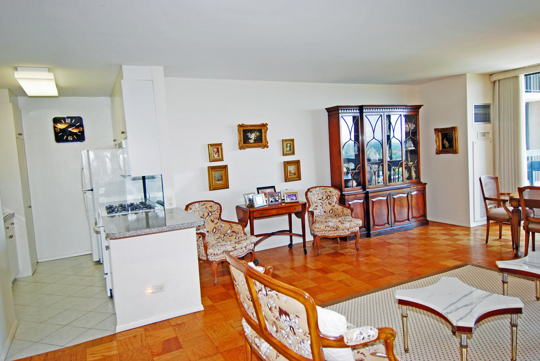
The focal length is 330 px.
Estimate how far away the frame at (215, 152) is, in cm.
475.0
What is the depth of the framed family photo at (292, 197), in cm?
480.7
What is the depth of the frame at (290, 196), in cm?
480.7
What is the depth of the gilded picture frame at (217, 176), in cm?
477.9
